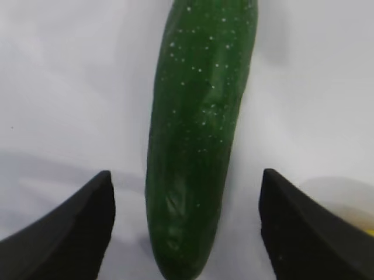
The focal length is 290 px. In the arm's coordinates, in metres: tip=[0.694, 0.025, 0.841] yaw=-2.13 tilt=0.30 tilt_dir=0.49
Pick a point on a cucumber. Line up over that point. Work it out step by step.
Cucumber: at (199, 134)
Going straight down, the gripper lands at: (194, 172)
Offset right in the picture ≈ 0.001 m
Offset up in the picture ≈ 0.019 m
Picture right, in the arm's axes = (cos(yaw), sin(yaw)) = (cos(-2.13), sin(-2.13)) = (-0.531, -0.848)
Picture up, in the arm's axes = (-sin(yaw), cos(yaw)) = (0.848, -0.531)
Move = offset right × picture right + offset up × picture up = 0.001 × (-0.531, -0.848) + 0.019 × (0.848, -0.531) = (0.016, -0.011) m
Target = tip + move = (0.694, 0.025) + (0.016, -0.011) = (0.710, 0.014) m
Distance to move = √(0.016² + (-0.011)²) = 0.019 m
Already lined up (within 0.02 m)? 0.019 < 0.02, so yes
